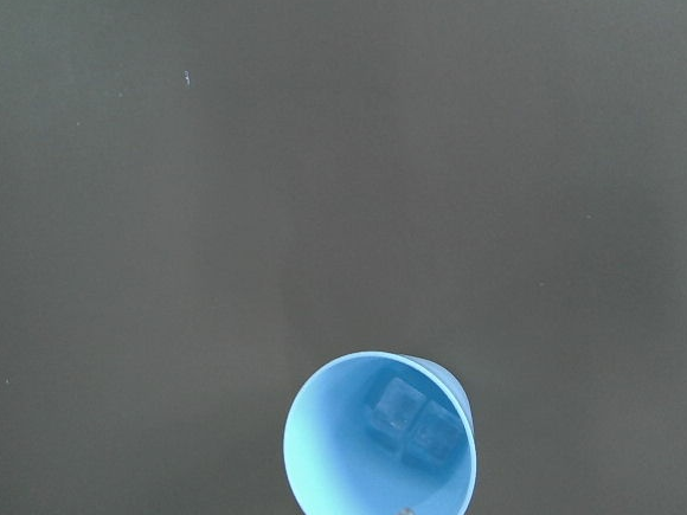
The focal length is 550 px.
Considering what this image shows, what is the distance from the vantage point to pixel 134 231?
0.353 metres

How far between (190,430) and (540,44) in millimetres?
292

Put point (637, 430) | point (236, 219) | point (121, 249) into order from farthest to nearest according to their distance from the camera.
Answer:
point (121, 249) > point (236, 219) > point (637, 430)

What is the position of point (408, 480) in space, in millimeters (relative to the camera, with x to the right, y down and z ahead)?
(31, 108, 265)

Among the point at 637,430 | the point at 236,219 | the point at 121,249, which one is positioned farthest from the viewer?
the point at 121,249

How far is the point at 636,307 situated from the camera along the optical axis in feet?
0.845

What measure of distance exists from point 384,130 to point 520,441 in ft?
0.582

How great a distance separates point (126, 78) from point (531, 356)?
305mm

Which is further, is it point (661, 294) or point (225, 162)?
point (225, 162)

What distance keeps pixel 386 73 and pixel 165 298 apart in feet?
0.622

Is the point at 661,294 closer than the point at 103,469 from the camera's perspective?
Yes

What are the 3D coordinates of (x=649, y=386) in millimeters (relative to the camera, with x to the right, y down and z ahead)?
(143, 60, 253)

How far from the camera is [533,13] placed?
0.929 feet

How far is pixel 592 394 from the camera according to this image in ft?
0.856

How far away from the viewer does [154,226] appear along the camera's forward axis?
34.8cm

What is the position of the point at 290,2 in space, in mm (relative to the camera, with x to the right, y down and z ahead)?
(-32, -153, 329)

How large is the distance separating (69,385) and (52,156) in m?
0.155

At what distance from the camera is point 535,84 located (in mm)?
280

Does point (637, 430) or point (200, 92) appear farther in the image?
point (200, 92)

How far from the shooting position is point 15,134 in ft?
1.286

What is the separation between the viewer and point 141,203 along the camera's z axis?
0.353 meters

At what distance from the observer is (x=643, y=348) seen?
25.5 cm
